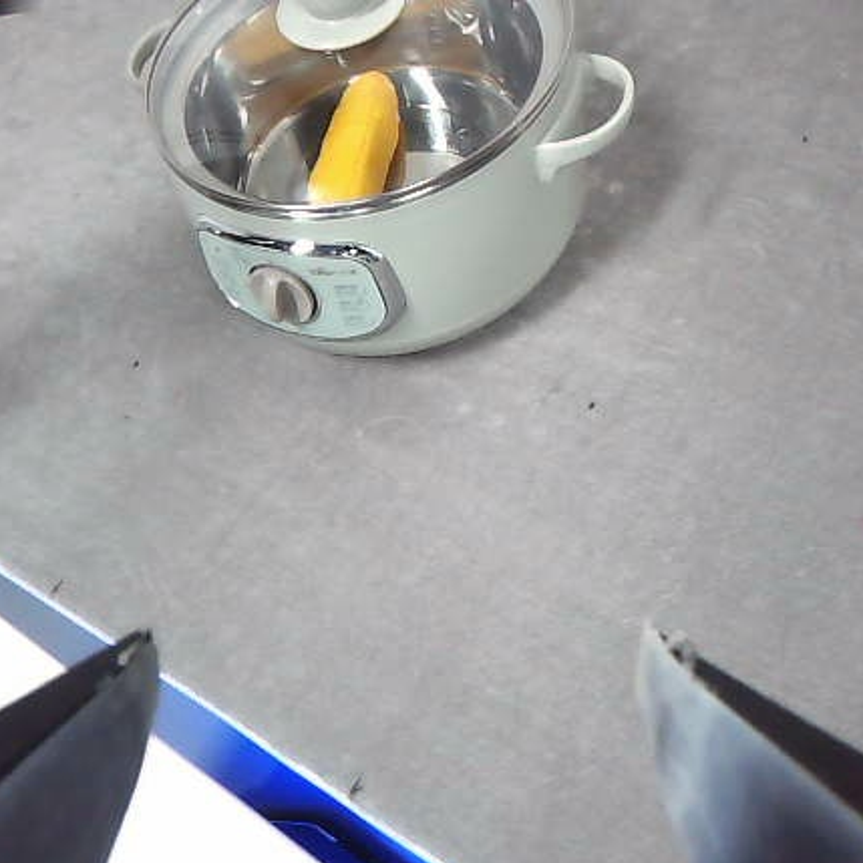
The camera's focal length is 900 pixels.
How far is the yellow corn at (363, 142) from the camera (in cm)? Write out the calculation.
Actual span ≈ 4.4 cm
Opposite edges: (326, 130), (397, 153)
Span in pixels = √((397 - 326)² + (153 - 130)²) = 75 px
Distance from the camera = focal length · actual span / span in pixels = 900 · 4.4 / 75 = 52.8 cm
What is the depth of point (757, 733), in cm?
10.0
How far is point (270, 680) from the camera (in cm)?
47.8
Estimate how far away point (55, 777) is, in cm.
9.6
